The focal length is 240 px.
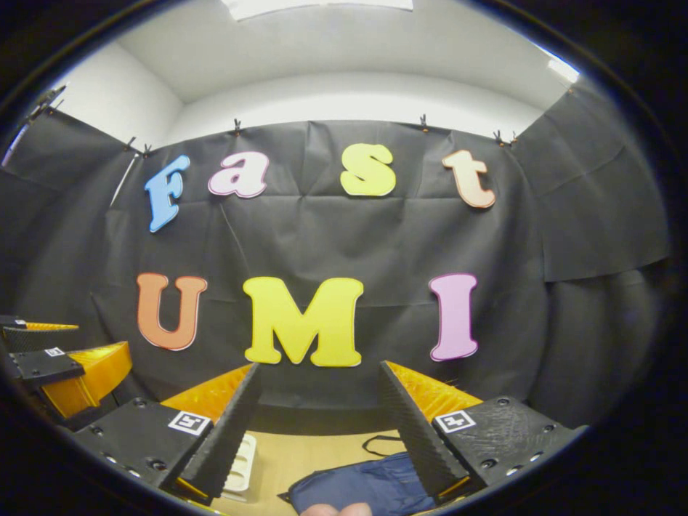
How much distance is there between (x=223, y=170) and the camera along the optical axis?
2.493ft

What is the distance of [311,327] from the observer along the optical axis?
650 millimetres

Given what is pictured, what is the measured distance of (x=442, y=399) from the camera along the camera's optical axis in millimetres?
92

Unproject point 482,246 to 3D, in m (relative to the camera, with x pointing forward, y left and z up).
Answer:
(0.714, -0.487, 0.048)

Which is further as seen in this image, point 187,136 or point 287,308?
point 187,136

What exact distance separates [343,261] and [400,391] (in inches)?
23.90

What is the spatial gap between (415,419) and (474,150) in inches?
44.71

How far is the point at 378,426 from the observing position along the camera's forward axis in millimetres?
605

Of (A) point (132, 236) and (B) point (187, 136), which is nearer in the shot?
(A) point (132, 236)

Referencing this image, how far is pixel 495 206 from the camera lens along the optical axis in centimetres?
75.2

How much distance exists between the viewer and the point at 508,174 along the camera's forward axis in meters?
0.773

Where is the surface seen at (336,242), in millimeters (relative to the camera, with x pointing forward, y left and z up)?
(717, 22, 55)

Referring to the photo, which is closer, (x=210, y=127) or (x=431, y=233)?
(x=431, y=233)

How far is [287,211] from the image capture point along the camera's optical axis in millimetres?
731

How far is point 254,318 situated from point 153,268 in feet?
1.513

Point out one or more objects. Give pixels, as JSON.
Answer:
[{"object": "dark blue schoolbag", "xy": [358, 485]}]

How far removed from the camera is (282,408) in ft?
1.914

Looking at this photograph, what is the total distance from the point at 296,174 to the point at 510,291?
89.2 centimetres
